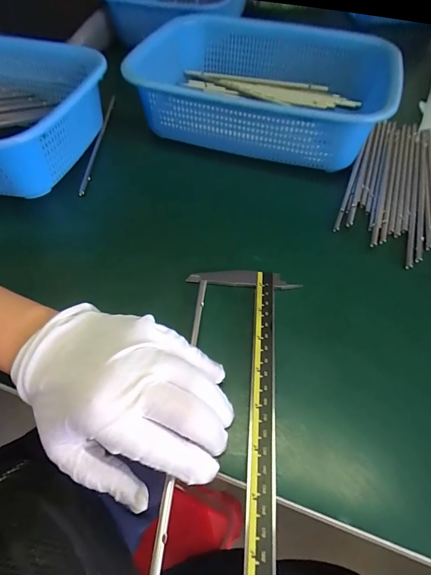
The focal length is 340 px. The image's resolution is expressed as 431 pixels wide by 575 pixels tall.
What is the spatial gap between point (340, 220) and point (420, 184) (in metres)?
0.110

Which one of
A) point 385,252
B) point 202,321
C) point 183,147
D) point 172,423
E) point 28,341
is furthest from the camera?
point 183,147

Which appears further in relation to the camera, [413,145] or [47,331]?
[413,145]

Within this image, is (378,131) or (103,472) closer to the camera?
(103,472)

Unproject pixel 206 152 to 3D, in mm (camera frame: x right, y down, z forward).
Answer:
(-10, -152, 378)

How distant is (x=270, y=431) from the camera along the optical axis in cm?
21.4

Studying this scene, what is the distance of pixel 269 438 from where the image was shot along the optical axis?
211 mm

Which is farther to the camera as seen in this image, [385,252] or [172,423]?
[385,252]

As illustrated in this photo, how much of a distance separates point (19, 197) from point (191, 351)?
248 millimetres

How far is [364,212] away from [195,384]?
9.68 inches

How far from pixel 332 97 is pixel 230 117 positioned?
0.178 meters

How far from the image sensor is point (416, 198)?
1.127ft

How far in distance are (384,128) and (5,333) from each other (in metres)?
0.442

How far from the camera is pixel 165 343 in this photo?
0.209m

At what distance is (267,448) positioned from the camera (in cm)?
20.8

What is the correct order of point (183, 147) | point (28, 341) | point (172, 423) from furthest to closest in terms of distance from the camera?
point (183, 147), point (28, 341), point (172, 423)

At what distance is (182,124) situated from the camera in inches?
14.82

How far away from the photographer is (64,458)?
0.635ft

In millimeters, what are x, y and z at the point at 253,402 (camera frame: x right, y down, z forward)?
(25, 77, 224)

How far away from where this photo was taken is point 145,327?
0.208 m

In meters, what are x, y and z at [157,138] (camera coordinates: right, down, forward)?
(-0.067, -0.172, 0.389)

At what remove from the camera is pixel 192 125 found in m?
0.379

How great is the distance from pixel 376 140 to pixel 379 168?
45 millimetres
